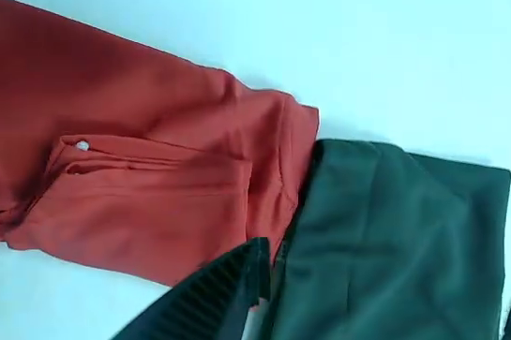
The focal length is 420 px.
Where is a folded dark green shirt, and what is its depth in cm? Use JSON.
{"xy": [404, 201], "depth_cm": 26.1}
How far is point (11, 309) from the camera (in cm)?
22.9
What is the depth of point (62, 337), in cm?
23.5
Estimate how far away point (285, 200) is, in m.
0.245
